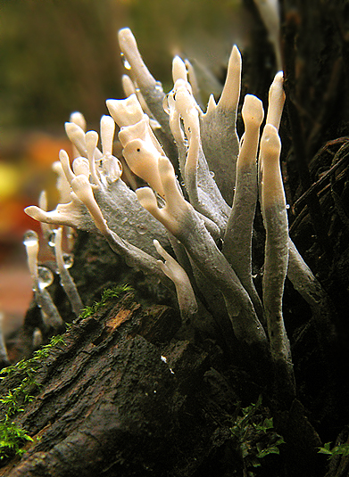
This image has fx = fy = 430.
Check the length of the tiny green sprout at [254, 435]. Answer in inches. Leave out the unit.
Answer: 0.4
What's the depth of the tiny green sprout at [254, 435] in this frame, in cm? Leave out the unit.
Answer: 6.1
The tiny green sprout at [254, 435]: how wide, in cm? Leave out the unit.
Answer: 0.7
